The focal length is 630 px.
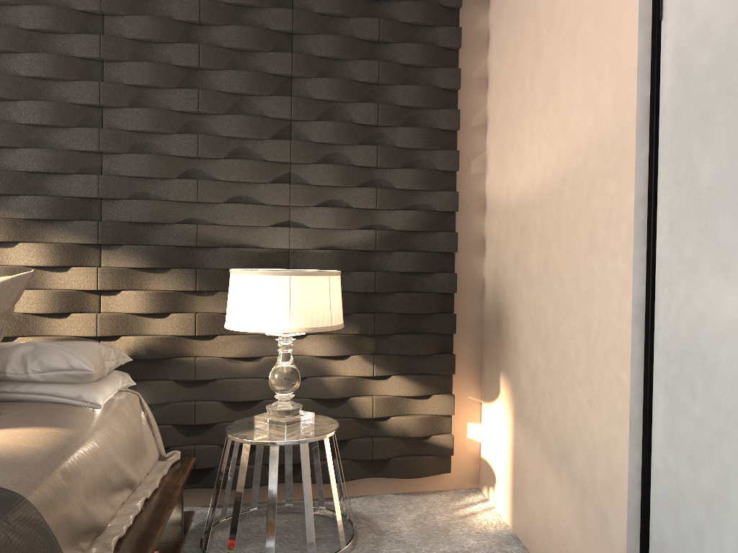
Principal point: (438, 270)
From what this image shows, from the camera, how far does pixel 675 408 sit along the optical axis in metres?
1.66

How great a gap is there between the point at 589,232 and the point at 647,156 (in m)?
0.34

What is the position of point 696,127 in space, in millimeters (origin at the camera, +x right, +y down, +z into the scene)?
(646, -357, 1587)

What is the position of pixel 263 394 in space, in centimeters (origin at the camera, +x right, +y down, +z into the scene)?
(-80, 57, 291)

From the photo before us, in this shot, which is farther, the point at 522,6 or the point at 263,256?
the point at 263,256

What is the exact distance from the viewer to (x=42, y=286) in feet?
8.88

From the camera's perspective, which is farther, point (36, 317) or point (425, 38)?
point (425, 38)

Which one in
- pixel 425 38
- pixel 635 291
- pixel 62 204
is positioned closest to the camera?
pixel 635 291

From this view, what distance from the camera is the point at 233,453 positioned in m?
2.64

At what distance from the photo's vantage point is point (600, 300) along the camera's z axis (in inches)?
77.2

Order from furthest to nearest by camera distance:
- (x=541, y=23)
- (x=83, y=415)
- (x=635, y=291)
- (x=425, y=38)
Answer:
(x=425, y=38) → (x=541, y=23) → (x=83, y=415) → (x=635, y=291)

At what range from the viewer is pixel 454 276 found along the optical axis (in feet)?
10.1

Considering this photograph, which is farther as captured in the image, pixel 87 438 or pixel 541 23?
pixel 541 23

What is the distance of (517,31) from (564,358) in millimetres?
1457

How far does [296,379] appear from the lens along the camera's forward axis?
2.52 meters

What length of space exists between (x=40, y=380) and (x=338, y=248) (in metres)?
1.29

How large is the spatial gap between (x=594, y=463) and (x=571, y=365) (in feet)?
1.10

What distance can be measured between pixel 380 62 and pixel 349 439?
179 cm

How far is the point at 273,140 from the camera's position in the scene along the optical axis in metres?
2.89

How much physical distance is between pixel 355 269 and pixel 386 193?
0.39m

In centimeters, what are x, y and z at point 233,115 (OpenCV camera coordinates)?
(-92, -69, 284)

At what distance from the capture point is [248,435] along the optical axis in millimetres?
2404

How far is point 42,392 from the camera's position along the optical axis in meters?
2.27
